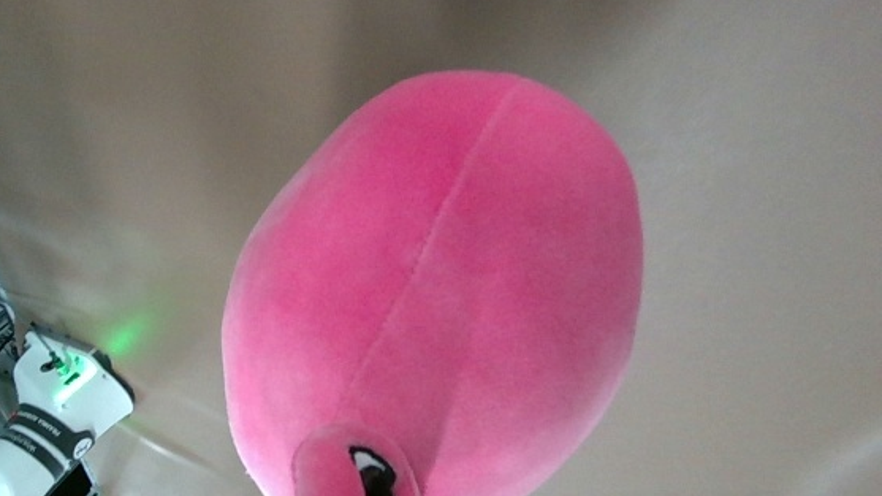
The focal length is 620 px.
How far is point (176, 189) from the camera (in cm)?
62.6
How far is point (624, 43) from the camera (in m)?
0.352
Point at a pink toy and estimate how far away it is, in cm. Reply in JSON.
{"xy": [433, 301], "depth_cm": 16.7}
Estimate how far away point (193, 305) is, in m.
0.772
